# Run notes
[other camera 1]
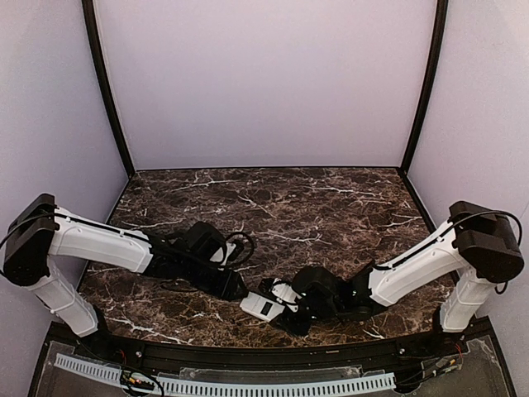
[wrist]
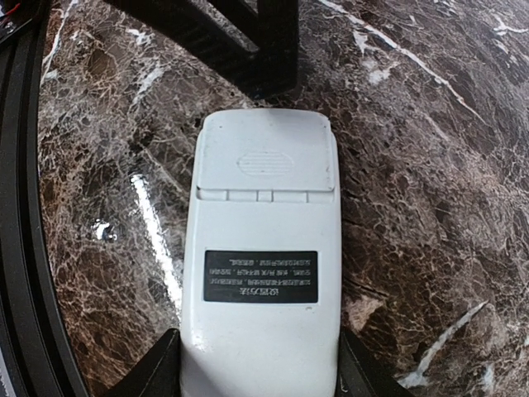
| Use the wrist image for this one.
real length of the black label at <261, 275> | 0.037 m |
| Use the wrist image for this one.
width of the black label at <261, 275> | 0.017 m |
